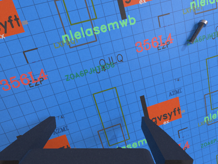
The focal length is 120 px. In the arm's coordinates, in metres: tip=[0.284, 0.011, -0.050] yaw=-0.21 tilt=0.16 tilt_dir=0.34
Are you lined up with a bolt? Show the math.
Bolt: at (200, 25)
Where the gripper would land: (97, 115)
Error right in the picture ≈ 0.124 m
Error up in the picture ≈ 0.109 m
Picture right, in the arm's axes = (cos(yaw), sin(yaw)) = (cos(-0.21), sin(-0.21)) = (0.978, -0.208)
Picture up, in the arm's axes = (-sin(yaw), cos(yaw)) = (0.208, 0.978)
Move = error right * picture right + error up * picture up = 0.124 * (0.978, -0.208) + 0.109 * (0.208, 0.978) = (0.144, 0.081) m
Target = tip + move = (0.284, 0.011) + (0.144, 0.081) = (0.428, 0.092) m
Distance to move = sqrt(0.144^2 + 0.081^2) = 0.165 m
Lined up (within 0.02 m)? 0.165 >= 0.02, so no
